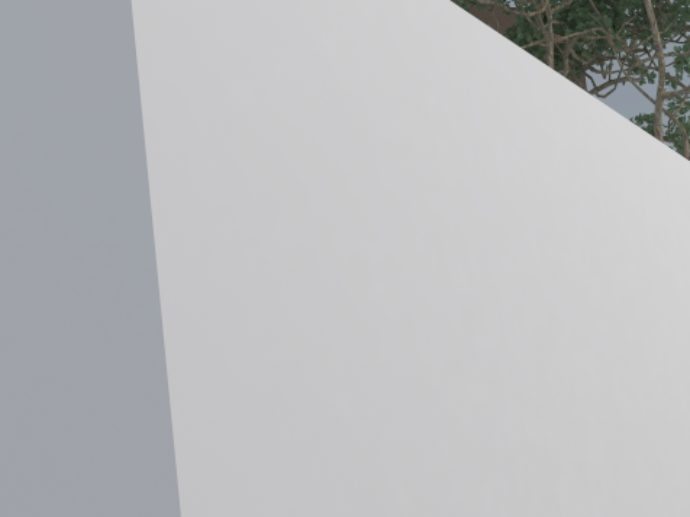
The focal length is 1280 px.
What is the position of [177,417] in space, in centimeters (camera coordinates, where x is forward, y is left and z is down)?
(216, 28, 27)

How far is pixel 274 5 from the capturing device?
8.91 ft

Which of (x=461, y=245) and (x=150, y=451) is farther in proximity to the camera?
(x=461, y=245)

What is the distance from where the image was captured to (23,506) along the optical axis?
2320 mm

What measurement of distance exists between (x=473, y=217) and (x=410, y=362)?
0.56 meters

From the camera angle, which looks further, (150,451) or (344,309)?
(344,309)

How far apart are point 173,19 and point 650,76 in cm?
754

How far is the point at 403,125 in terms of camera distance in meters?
3.05

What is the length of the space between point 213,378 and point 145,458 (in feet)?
0.62

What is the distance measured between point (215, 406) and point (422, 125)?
1128 mm

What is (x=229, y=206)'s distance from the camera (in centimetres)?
243

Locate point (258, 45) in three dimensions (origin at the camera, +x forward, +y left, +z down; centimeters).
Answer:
(263, 17, -41)

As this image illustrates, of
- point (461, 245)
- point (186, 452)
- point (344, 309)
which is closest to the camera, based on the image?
point (186, 452)

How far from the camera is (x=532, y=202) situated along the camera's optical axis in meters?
3.57

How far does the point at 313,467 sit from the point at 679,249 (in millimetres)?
2483

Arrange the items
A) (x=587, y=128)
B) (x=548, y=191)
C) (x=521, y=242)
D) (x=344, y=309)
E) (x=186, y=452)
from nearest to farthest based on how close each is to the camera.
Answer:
(x=186, y=452), (x=344, y=309), (x=521, y=242), (x=548, y=191), (x=587, y=128)

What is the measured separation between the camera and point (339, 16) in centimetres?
292

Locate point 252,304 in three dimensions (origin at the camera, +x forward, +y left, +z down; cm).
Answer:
(241, 17, 9)

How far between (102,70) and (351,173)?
2.11 feet

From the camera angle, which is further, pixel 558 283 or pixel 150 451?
pixel 558 283

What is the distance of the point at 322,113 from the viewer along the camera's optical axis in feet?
9.08

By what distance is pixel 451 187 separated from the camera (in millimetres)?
3182

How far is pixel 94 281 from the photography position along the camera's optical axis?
230cm
